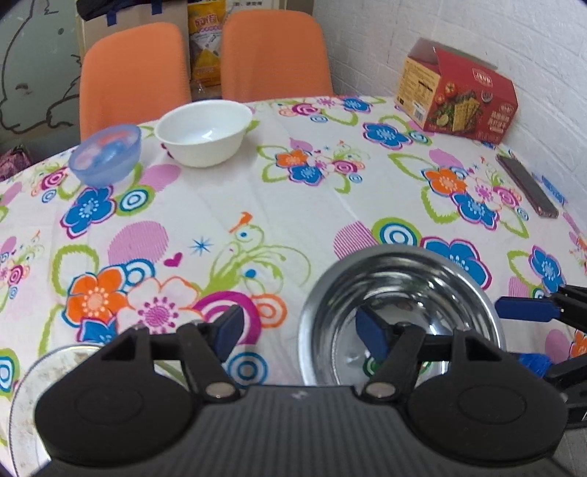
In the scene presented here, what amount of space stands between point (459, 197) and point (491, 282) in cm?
12.9

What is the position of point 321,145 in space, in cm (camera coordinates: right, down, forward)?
(2.5, -12.9, 34.3)

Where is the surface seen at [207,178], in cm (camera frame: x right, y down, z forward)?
(-10.5, -7.2, 28.0)

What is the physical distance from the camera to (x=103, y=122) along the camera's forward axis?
595 mm

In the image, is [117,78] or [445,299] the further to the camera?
[117,78]

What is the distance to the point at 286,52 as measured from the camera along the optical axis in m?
0.725

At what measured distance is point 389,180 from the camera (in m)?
0.312

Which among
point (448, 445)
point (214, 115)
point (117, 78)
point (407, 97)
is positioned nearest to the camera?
point (448, 445)

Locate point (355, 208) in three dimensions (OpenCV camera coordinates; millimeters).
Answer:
(53, -36, 274)

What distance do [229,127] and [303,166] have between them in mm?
109

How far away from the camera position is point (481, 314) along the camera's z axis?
147mm

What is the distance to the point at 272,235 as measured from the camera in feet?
0.788

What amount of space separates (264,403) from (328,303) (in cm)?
10.4

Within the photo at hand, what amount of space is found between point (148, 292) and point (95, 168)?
0.153 m

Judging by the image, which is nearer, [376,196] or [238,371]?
[238,371]

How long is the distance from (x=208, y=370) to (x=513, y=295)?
29.5 centimetres

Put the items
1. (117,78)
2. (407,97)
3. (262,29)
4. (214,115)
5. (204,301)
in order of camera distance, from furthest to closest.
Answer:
(262,29), (117,78), (407,97), (214,115), (204,301)

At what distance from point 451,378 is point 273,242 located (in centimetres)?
19.2

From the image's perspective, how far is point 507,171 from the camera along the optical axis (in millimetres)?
383

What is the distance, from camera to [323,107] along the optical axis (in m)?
0.426

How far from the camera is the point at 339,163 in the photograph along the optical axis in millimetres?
321

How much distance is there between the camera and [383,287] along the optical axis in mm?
172
